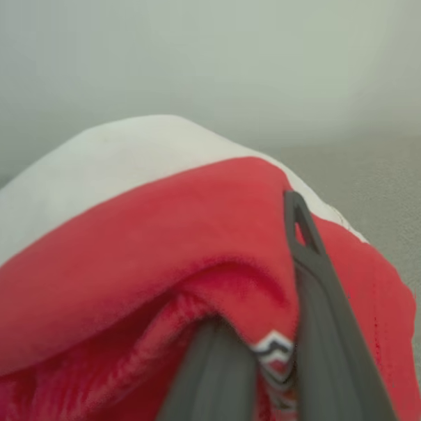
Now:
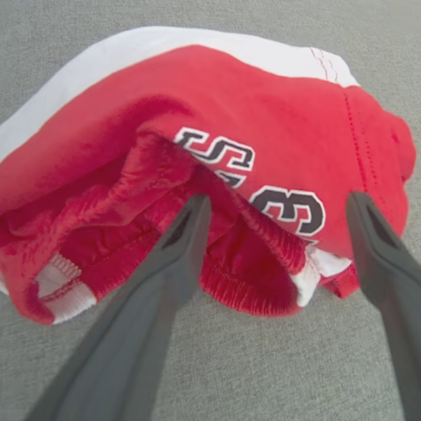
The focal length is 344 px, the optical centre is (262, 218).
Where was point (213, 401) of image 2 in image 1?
out of view
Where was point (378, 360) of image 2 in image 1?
out of view
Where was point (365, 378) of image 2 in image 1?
out of view
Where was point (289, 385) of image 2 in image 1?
out of view
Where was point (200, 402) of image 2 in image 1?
out of view
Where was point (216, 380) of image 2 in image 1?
out of view
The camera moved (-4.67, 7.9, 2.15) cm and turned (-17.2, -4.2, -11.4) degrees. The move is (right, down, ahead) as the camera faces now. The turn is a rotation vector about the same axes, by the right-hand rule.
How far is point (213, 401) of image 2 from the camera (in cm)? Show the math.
Match in image 1: out of view, so can't triangulate
Depth by eye ≈ 16.0 cm
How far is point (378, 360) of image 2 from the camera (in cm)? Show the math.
Match in image 1: out of view, so can't triangulate
Depth by eye ≈ 18.2 cm
